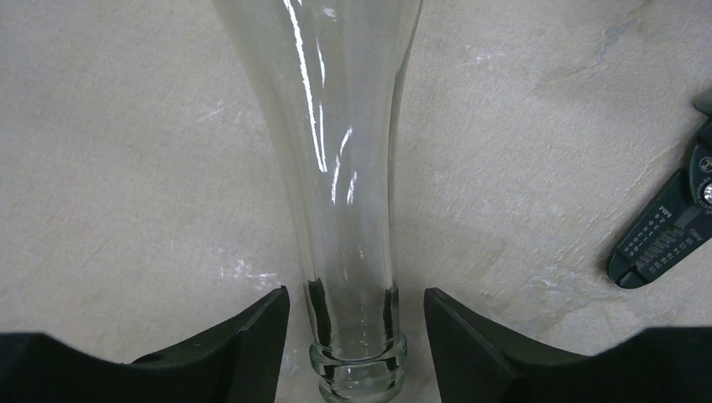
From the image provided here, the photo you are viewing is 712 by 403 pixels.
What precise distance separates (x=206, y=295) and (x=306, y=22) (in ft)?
0.422

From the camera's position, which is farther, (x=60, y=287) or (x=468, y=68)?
(x=60, y=287)

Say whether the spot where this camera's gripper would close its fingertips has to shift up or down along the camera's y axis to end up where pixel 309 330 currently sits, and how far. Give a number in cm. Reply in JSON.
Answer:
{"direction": "down", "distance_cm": 2.1}

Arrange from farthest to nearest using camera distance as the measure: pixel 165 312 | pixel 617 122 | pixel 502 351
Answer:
pixel 165 312, pixel 617 122, pixel 502 351

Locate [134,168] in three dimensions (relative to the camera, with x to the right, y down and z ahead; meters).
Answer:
(-0.105, -0.017, 0.167)

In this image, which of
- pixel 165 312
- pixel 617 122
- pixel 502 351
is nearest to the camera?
pixel 502 351

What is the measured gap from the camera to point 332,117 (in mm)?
151

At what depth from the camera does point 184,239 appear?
0.550 ft

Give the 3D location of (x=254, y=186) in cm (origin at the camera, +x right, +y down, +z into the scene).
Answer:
(-4.8, -0.9, 16.3)

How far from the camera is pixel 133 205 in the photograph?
0.169 m

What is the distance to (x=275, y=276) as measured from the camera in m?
0.165

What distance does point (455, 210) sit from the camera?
15.7 cm

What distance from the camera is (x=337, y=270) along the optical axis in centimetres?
15.6

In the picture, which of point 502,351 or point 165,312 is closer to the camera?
point 502,351

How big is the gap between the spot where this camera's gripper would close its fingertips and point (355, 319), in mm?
15

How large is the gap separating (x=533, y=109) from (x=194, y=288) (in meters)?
0.170

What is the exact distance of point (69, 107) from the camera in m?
0.168

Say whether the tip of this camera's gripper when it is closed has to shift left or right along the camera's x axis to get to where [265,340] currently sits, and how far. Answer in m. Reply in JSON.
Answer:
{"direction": "left", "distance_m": 0.025}

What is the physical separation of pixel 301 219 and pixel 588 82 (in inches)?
5.27

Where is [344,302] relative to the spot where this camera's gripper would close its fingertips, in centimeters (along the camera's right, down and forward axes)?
(-0.5, 0.5, 0.9)

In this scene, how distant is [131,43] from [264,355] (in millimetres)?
152

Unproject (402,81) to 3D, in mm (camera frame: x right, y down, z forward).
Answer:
(17, -53, 155)

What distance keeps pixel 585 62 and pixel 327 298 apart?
0.146m

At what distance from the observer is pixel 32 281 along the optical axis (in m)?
0.175

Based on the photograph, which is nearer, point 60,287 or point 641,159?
point 641,159

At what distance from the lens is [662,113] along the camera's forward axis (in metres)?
0.148

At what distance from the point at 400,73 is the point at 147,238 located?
13.8cm
